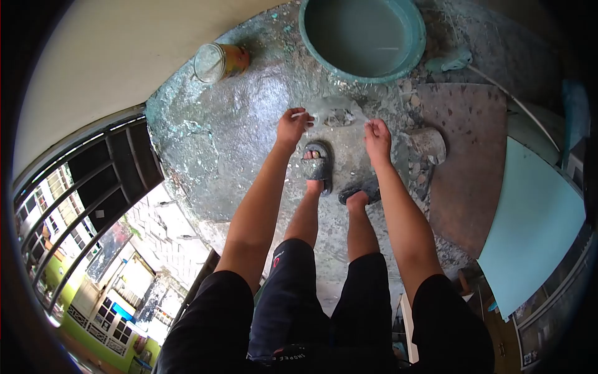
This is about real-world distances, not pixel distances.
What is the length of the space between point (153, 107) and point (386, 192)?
158.1 cm

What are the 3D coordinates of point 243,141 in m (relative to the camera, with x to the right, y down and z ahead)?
(-0.336, -0.217, 0.973)

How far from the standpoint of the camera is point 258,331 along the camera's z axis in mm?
359

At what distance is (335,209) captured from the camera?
107.0 centimetres

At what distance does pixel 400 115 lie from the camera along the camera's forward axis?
748 mm

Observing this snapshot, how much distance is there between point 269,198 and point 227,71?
596 mm

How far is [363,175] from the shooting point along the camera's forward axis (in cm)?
91.3

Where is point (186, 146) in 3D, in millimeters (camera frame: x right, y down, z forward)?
(-850, -255, 1153)

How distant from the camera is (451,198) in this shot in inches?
30.07

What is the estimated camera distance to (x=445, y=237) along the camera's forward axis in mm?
913

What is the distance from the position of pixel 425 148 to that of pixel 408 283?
21.45 inches

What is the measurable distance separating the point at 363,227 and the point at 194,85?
1.157 metres

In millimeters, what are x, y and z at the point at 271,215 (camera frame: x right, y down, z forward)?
(-70, 68, 381)

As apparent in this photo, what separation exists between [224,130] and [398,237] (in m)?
0.981

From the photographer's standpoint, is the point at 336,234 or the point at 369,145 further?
the point at 336,234

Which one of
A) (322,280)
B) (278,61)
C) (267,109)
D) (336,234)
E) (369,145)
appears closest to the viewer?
(369,145)

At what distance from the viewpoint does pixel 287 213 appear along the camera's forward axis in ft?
3.773

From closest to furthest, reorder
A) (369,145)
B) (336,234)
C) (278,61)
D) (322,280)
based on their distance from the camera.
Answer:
(369,145) < (278,61) < (336,234) < (322,280)

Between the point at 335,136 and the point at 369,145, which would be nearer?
the point at 369,145

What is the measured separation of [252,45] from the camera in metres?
0.687

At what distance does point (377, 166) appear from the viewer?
0.434 m

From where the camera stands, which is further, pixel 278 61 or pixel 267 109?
pixel 267 109

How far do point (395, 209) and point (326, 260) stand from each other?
3.567 ft
